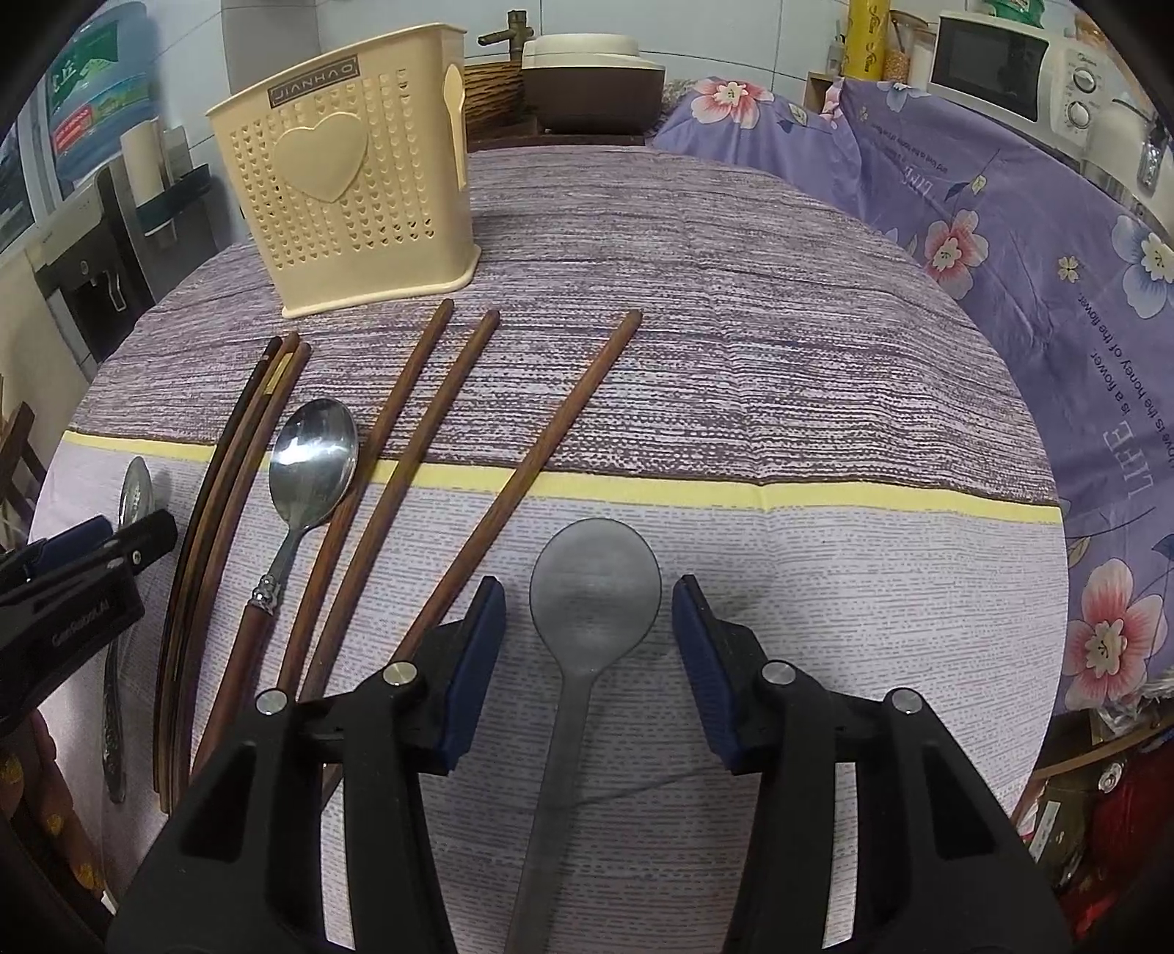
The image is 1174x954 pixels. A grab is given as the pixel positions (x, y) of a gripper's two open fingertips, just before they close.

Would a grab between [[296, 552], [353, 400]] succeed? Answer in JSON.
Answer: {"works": true}

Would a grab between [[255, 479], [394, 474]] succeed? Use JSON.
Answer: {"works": true}

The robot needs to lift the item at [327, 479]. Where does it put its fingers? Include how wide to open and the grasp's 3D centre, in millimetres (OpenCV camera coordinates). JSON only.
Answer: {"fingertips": [[256, 487], [376, 500]], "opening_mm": 62, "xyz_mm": [-103, 7, 145]}

